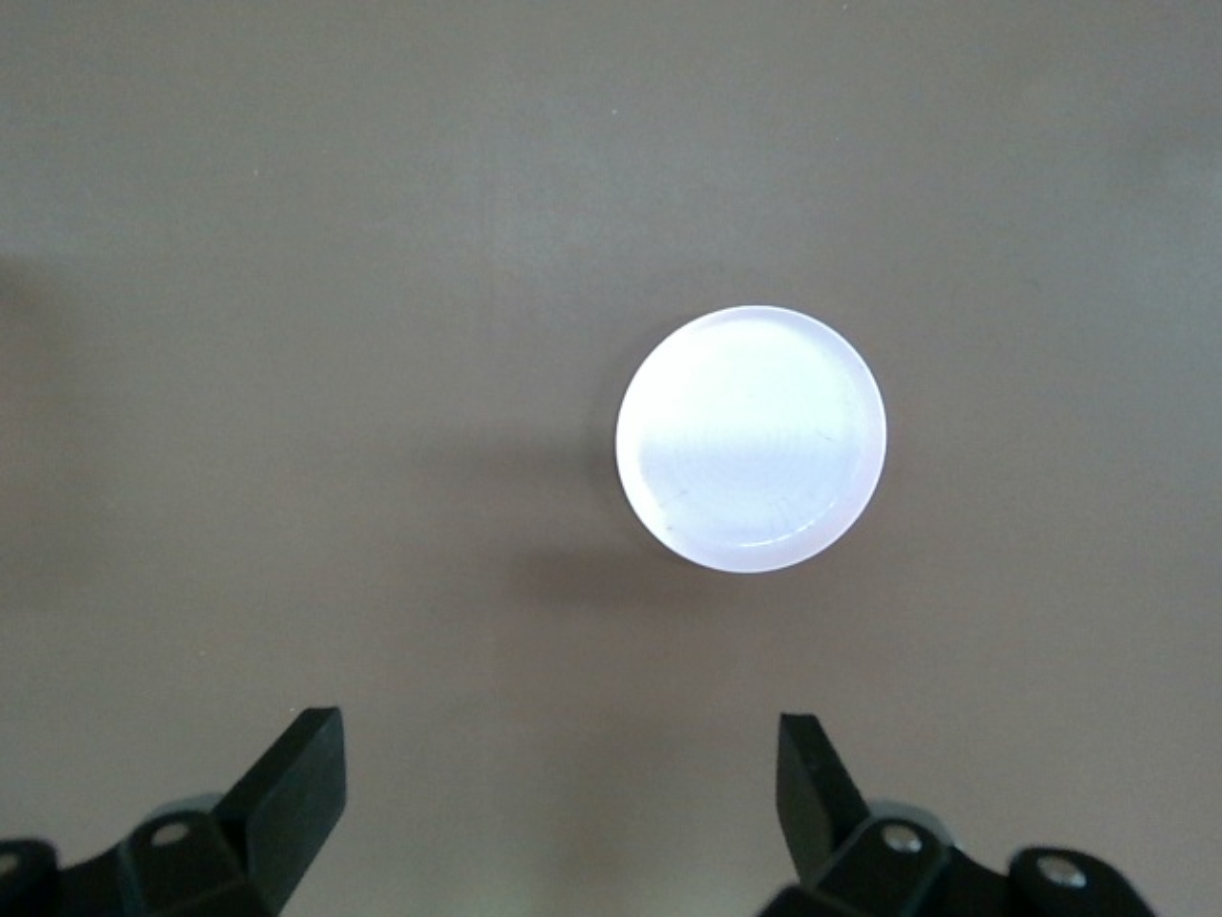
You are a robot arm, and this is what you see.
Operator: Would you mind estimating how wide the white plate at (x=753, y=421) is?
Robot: about 18.3 centimetres
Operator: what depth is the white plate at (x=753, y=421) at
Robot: about 51.2 centimetres
